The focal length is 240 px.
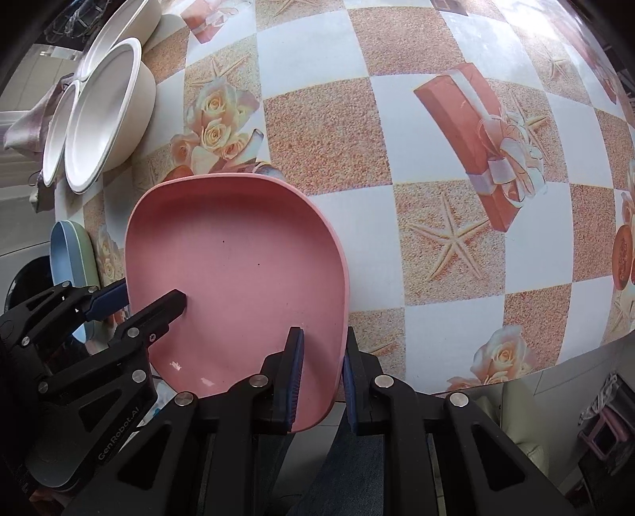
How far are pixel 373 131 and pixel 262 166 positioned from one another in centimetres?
7.7

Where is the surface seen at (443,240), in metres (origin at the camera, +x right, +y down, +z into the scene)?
(0.079, -0.018, 0.142)

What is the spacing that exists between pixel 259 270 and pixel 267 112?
110 millimetres

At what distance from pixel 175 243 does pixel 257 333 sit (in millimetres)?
73

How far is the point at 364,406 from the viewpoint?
0.223ft

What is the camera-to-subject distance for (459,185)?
0.131 meters

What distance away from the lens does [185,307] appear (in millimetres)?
137

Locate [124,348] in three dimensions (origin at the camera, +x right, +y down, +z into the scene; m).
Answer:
(-0.086, 0.035, 0.080)

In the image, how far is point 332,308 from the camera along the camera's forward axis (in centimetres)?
11.6

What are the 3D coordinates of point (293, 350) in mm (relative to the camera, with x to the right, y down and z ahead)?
(-10, 33, 97)

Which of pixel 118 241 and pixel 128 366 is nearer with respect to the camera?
pixel 128 366

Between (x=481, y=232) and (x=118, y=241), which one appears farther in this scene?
(x=118, y=241)

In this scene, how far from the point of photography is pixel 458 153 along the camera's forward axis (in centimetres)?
12.5

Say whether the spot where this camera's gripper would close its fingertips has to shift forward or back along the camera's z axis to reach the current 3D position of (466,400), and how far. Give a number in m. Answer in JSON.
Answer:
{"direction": "back", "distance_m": 0.068}

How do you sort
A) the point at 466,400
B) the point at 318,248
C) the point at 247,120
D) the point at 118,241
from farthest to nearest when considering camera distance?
the point at 118,241 → the point at 247,120 → the point at 318,248 → the point at 466,400

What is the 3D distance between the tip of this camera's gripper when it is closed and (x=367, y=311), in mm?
47

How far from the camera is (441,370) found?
16.3cm

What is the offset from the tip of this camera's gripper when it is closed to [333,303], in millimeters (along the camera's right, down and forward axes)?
(6, -21, -13)

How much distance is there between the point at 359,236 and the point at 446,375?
0.129m

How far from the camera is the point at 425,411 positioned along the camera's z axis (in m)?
0.063

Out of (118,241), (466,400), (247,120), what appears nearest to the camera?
(466,400)

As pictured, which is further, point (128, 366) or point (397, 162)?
point (397, 162)

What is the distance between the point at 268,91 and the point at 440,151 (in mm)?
124

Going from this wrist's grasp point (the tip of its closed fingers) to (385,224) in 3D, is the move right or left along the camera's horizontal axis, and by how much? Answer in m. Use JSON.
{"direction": "right", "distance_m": 0.041}

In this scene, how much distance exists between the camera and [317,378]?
12.3 centimetres

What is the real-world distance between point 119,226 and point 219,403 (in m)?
0.240

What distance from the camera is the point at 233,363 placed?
13.9 centimetres
